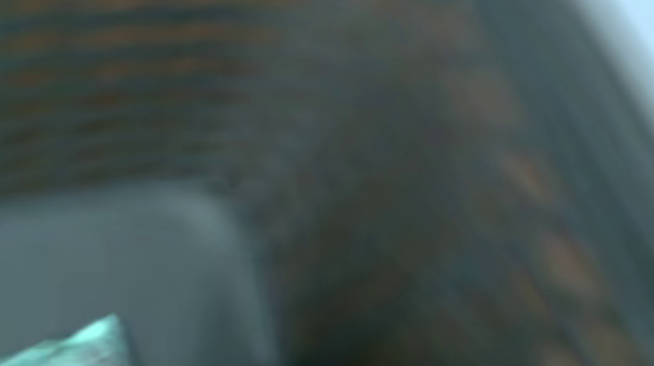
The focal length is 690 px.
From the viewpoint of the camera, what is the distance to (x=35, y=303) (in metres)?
0.361

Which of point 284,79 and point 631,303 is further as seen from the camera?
point 284,79

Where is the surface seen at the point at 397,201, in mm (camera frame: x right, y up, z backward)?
(30, -8, -310)

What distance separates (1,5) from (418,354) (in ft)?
0.744

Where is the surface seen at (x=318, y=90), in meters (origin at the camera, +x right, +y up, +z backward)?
(-0.005, 0.043, -0.331)

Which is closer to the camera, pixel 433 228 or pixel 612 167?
pixel 612 167

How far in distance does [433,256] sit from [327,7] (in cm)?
11.5

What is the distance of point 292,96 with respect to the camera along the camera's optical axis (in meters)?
0.347

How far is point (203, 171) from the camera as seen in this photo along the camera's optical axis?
1.420ft

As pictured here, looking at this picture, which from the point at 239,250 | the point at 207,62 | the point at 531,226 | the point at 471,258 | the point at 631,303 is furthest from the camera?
the point at 239,250

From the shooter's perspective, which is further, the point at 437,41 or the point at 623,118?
the point at 437,41

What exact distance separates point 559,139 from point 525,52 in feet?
0.106

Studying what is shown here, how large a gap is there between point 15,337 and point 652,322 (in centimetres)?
29.6

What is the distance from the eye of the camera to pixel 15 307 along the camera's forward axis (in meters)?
0.355

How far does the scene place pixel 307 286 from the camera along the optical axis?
0.382 m

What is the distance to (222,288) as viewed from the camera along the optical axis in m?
0.413

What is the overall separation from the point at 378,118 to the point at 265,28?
0.067 metres

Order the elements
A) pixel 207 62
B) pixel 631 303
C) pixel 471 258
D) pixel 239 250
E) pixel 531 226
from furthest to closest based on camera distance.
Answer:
pixel 239 250 > pixel 207 62 > pixel 471 258 > pixel 531 226 > pixel 631 303

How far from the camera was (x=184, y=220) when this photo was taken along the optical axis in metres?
0.423

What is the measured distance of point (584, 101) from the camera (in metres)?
0.233

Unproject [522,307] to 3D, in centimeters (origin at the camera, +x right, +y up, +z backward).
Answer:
(7.1, -4.6, -26.1)

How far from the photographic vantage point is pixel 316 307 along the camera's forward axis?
0.378 meters
